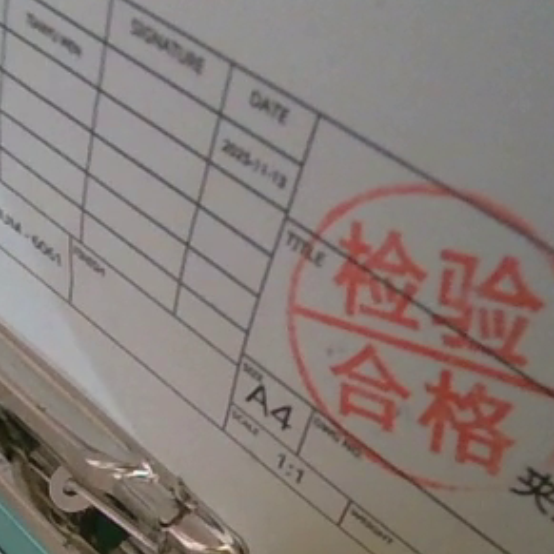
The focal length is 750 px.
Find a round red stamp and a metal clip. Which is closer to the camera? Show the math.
Round red stamp: at (442, 339), depth ~ 5.8 cm
Metal clip: at (113, 514), depth ~ 10.1 cm
Compare the depths: 5.8 < 10.1
Closer to the camera: round red stamp
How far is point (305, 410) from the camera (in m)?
0.070
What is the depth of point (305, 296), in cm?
6.4
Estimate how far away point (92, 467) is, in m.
0.100
